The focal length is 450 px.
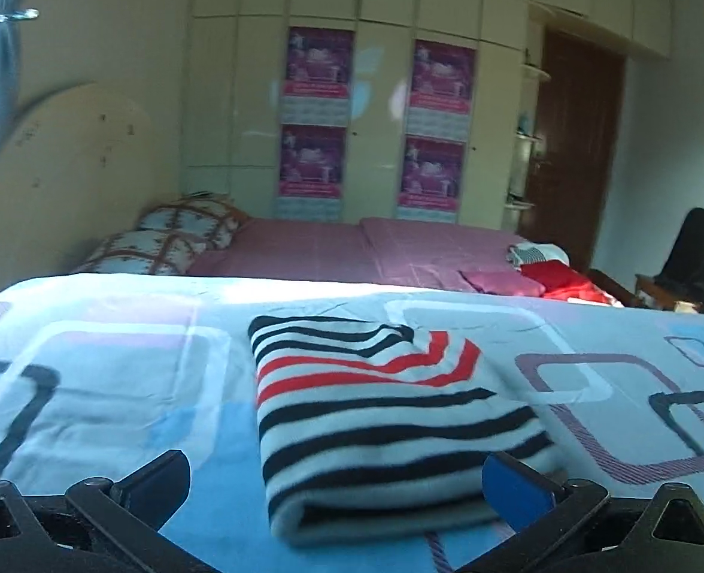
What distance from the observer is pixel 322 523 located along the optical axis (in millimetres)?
287

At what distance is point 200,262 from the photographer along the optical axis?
1.50m

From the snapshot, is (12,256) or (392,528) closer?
(392,528)

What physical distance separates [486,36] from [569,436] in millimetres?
2871

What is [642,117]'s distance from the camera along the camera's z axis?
9.811ft

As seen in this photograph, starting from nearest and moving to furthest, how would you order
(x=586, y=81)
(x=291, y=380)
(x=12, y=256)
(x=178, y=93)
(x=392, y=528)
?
1. (x=392, y=528)
2. (x=291, y=380)
3. (x=12, y=256)
4. (x=178, y=93)
5. (x=586, y=81)

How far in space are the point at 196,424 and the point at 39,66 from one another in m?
1.31

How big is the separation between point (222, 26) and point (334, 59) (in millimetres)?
734

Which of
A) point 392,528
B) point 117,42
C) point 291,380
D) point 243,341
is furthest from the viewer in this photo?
point 117,42

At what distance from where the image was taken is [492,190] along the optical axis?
298.7cm

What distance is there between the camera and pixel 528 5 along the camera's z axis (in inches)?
97.05

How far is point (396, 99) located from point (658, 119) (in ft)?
7.21

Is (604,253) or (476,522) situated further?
(604,253)

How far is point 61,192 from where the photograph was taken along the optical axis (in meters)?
1.16

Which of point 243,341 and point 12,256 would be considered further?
point 12,256

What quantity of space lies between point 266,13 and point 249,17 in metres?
0.10

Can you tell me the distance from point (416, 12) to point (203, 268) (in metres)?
2.14

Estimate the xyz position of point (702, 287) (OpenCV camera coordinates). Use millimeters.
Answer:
(2339, -85, 2312)

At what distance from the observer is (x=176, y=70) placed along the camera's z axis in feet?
7.56

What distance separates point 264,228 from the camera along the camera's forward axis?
7.150 ft

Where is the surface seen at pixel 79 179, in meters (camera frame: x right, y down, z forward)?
(-0.894, -0.384, 1.262)

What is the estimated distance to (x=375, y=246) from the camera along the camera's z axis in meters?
1.97

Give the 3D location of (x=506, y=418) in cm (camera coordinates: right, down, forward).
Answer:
(13.9, 11.4, 36.9)
